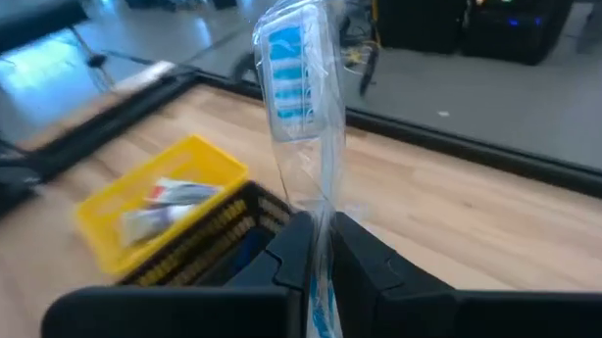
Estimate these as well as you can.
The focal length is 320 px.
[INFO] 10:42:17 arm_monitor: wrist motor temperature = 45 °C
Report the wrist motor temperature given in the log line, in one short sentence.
The wrist motor temperature is 45 °C.
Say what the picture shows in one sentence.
The picture shows a dark gripper holding a clear-wrapped item with blue and white stripes above a wooden table with a yellow bin and a black bin on it.
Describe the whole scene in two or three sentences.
A dark gripper holds a long item in clear plastic wrapping, with a blue and white striped part near its top. Behind it, a yellow bin with a few small packaged items and a black bin sit on a light wooden surface. The background is blurry, with a grey floor and dark equipment beyond the table.
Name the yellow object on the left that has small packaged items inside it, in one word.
Bin
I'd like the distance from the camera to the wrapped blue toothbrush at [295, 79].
10.8 cm.
